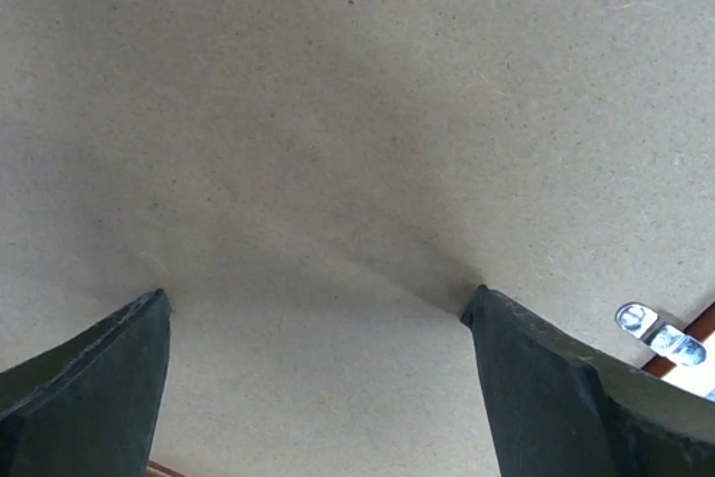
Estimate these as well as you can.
Looking at the image, is the silver clip located at (637, 317) situated on the gripper's left or right? Reply in plain English. -> My answer: right.
